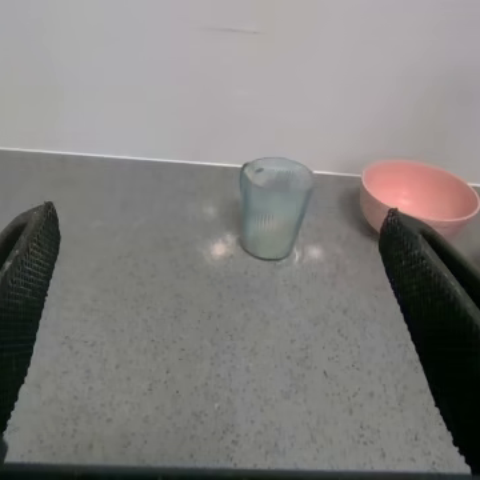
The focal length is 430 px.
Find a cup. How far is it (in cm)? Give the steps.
Pixel: (274, 208)
Opposite edges: (276, 158), (276, 259)
Size in pixels = 259 - 158 = 101 px
Physical size ≈ 12.9 cm
Distance from the camera = focal length * physical size / size in pixels = 430 * 12.9 / 101 = 54.9 cm
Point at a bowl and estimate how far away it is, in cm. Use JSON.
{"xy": [419, 198], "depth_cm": 60.9}
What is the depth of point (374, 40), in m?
0.607
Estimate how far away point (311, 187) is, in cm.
50.3
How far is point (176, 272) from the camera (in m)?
0.534
